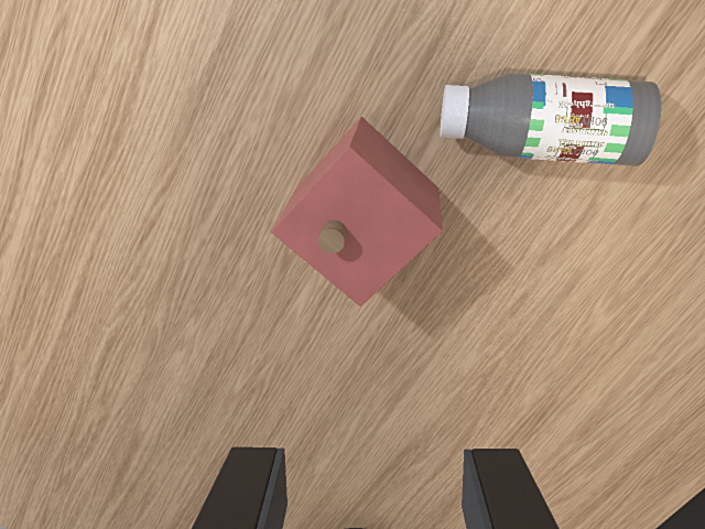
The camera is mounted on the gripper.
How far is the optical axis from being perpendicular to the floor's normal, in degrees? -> ~64°.
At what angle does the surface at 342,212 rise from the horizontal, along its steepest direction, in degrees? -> ~0°.
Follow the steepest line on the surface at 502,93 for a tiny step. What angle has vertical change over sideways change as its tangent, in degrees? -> ~51°.
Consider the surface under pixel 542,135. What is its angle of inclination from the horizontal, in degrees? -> ~12°.
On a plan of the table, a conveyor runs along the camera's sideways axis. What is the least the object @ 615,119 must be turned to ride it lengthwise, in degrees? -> ~3°.
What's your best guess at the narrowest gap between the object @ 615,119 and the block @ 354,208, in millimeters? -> ~29 mm.
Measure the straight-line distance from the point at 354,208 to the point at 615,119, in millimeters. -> ~149 mm.
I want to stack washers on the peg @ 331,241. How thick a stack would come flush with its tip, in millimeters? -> ~14 mm.
